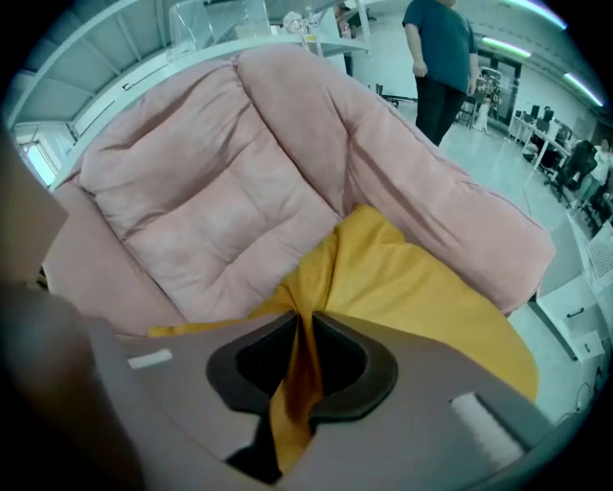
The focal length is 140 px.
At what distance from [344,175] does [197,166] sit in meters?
0.262

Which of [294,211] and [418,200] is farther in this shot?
[294,211]

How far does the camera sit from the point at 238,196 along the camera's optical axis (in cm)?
24.2

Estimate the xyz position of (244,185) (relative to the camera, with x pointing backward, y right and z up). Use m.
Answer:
(-0.241, -0.112, 0.099)

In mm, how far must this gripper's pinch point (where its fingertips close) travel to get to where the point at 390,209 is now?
189

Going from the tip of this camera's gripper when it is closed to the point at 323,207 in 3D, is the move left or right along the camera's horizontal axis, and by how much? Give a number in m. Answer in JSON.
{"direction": "right", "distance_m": 0.042}

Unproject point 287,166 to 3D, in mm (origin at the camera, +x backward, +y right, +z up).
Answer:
(-259, -36, 142)

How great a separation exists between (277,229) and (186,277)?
188 mm

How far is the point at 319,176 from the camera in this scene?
10.44 inches

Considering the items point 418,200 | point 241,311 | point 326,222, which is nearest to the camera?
point 418,200

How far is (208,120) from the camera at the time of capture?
0.172 m

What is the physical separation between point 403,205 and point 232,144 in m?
0.296

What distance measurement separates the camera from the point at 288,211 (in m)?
0.273

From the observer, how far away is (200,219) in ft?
0.718

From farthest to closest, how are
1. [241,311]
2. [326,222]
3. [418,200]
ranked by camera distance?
1. [326,222]
2. [241,311]
3. [418,200]

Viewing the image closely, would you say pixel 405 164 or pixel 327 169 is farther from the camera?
pixel 327 169

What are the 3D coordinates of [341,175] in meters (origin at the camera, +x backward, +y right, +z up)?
(-0.258, 0.067, 0.122)

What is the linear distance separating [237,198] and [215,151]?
0.299 feet

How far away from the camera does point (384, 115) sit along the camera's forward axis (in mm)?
170

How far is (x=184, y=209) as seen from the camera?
0.680 feet

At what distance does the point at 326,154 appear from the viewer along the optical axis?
23.7 cm

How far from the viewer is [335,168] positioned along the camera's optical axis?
0.820 feet

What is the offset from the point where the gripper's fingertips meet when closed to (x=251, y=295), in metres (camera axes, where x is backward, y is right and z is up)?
(-0.144, -0.096, -0.051)

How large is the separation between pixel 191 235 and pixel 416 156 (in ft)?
1.252

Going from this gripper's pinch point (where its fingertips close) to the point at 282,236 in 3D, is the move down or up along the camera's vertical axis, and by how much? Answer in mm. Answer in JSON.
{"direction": "up", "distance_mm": 60}

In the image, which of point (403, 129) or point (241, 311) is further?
point (241, 311)

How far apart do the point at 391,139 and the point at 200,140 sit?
11.85 inches
